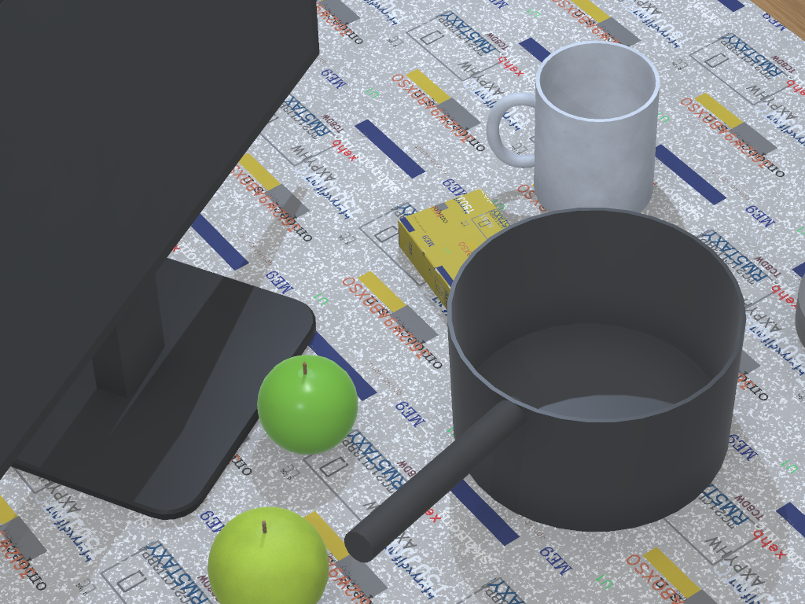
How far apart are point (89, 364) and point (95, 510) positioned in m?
0.128

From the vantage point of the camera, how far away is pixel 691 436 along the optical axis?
5.369 feet

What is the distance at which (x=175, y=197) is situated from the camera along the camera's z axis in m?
1.712

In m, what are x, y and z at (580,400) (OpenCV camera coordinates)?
(0.126, 0.070, 1.757)

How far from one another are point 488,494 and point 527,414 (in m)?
0.113

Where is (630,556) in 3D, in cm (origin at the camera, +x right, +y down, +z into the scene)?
(15.3, 17.0, 166.4)

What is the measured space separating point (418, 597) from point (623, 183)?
0.387 meters

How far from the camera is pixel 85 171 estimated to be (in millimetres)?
1573

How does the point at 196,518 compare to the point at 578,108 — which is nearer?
the point at 196,518

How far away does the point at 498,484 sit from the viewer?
1.685m

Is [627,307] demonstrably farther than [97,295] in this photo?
Yes

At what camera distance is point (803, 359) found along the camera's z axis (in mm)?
1784

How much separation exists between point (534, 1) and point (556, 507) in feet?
1.849

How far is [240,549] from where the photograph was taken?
1588 millimetres

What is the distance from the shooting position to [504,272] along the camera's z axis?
5.725ft

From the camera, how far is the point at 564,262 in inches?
69.47
